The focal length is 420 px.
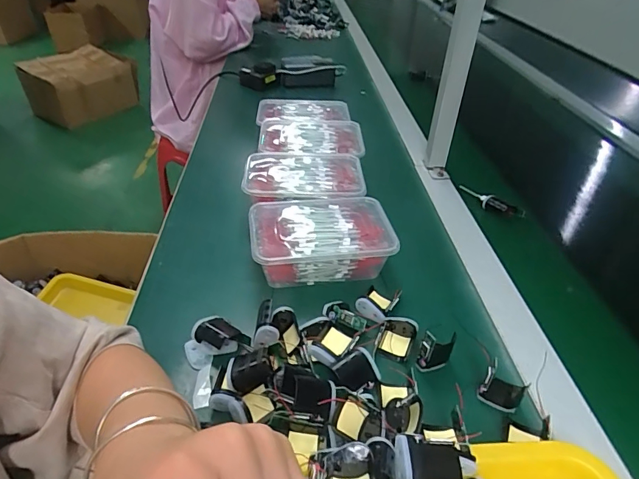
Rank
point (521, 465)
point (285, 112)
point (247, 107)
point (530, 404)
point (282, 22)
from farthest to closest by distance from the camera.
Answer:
point (282, 22), point (247, 107), point (285, 112), point (530, 404), point (521, 465)

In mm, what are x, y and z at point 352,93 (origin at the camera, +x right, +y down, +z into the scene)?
(80, -355, 1026)

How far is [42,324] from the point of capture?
27.6cm

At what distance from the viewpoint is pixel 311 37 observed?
136.2 centimetres

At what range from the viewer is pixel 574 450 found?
1.073 ft

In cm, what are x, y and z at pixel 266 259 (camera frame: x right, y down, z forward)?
(-5.6, 2.1, 45.3)

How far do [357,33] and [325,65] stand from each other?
1.823 ft

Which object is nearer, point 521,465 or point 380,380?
point 521,465

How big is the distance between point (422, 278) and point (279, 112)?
0.405m

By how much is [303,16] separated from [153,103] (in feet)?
1.898

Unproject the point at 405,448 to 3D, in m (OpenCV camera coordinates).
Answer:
(0.061, 0.147, 0.297)

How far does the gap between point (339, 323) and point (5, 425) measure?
0.272 metres

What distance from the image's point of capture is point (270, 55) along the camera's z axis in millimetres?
1205

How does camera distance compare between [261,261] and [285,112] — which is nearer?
[261,261]

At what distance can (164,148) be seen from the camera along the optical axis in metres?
1.476

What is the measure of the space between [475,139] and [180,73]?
941mm

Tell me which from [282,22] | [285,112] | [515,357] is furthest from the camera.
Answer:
[282,22]

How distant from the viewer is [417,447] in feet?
0.978

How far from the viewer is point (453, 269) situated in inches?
20.97

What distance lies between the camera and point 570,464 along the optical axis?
1.052 feet

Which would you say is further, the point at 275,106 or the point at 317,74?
the point at 317,74

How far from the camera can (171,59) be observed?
118.8 cm

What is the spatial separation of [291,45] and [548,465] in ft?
4.206
